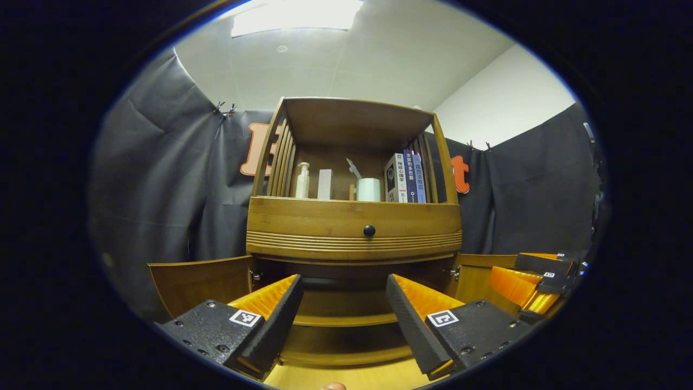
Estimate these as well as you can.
What distance is point (294, 204) from the camera at?
1) 13.4in
2) 30.5in
3) 8.8in
4) 20.2in
1
Give me the depth of the shoe cabinet located at (354, 230).
1) 13.3in
2) 18.7in
1
the depth at point (432, 241)?
1) 5.9in
2) 13.6in
3) 8.9in
4) 20.7in
2
what is distance of point (483, 271) to the camera
1) 21.0in
2) 9.7in
2
Camera distance of point (451, 269)?
1) 8.7in
2) 13.7in
2
Taking 50in as the threshold, is point (418, 117) beyond it from the camera?
1) No
2) Yes
1
Could you estimate how far point (426, 105) is from the camera?
1) 72.3in
2) 151.6in
3) 34.4in
4) 318.1in
1
If I'm looking through this camera, how far away is point (267, 219)?
1) 21.7in
2) 12.8in
3) 7.6in
4) 36.7in
2
